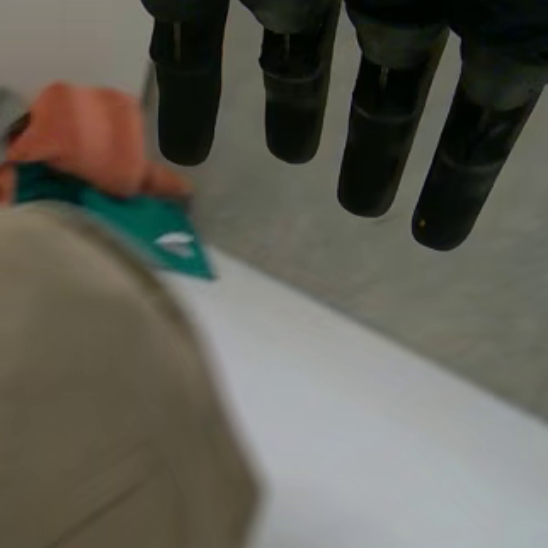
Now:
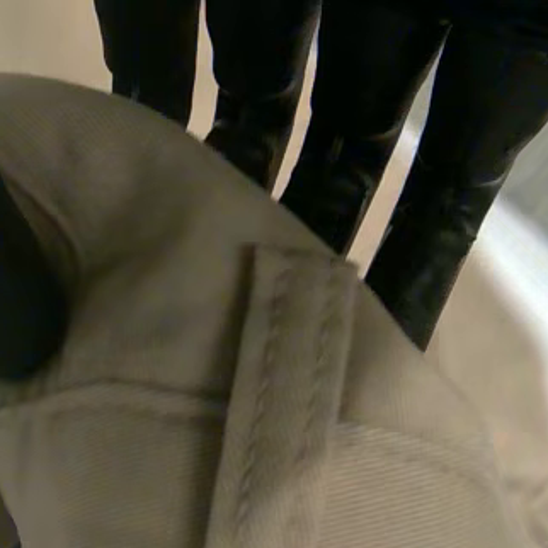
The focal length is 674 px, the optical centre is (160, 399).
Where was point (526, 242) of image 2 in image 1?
out of view
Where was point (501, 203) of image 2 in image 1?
out of view
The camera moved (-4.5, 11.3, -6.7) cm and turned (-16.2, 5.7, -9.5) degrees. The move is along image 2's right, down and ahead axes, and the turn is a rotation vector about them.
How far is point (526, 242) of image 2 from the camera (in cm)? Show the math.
Match in image 1: out of view, so can't triangulate
Depth by eye ≈ 56.2 cm
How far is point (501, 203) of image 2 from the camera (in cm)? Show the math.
Match in image 1: out of view, so can't triangulate
Depth by eye ≈ 63.3 cm
